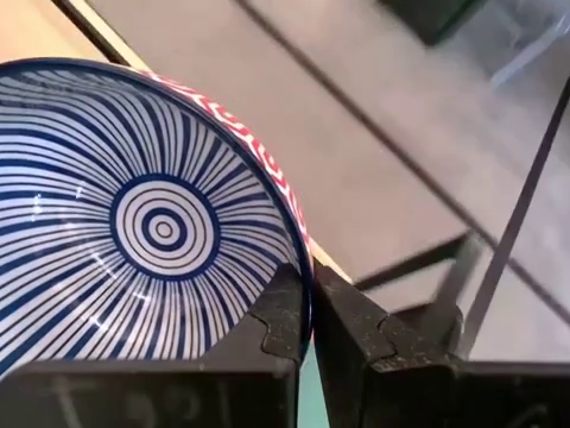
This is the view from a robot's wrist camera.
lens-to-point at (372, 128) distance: 1.88 metres
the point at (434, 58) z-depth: 2.41 metres
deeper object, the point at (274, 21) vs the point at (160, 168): the point at (274, 21)
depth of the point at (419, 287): 1.47 metres
